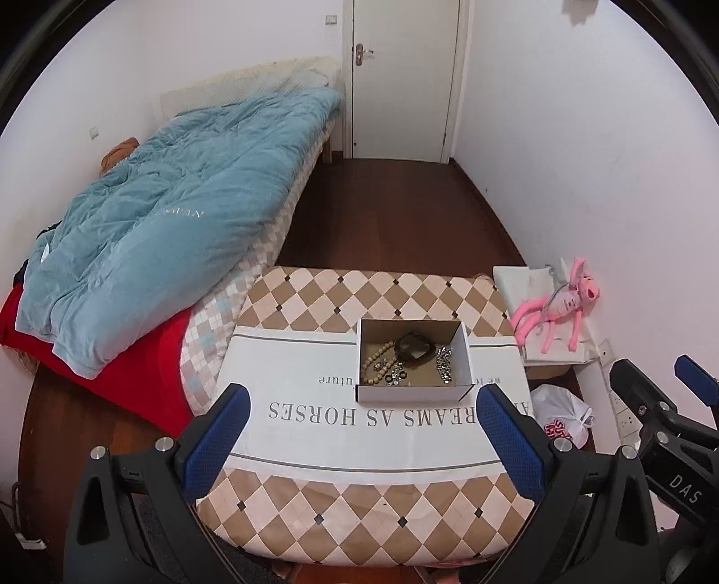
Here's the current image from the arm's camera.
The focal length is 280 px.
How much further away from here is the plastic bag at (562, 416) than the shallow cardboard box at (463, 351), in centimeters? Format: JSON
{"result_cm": 22.9}

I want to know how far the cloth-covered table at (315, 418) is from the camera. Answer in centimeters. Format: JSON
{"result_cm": 41.2}

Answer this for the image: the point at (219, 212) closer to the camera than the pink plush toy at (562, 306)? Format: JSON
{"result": true}

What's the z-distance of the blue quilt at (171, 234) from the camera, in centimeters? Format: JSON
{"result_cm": 44.2}

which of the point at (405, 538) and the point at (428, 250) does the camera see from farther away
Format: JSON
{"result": "point at (428, 250)"}

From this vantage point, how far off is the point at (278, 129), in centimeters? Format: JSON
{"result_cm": 89.9}

